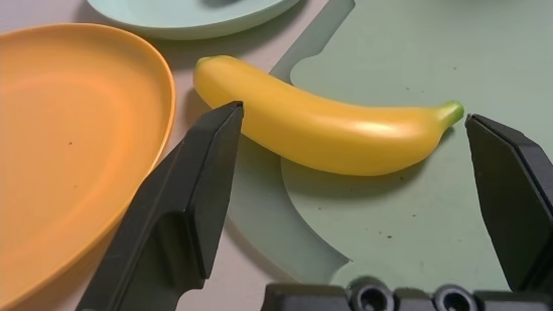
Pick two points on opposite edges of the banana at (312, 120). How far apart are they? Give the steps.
Real size ~ 12.7 cm
Edge pixels: (203, 99), (436, 145)
Size in the image = sqrt((436 - 203)**2 + (145 - 99)**2) = 237 px
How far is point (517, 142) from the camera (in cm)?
10.0
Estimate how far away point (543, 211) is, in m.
0.08
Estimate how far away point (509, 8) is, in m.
0.29
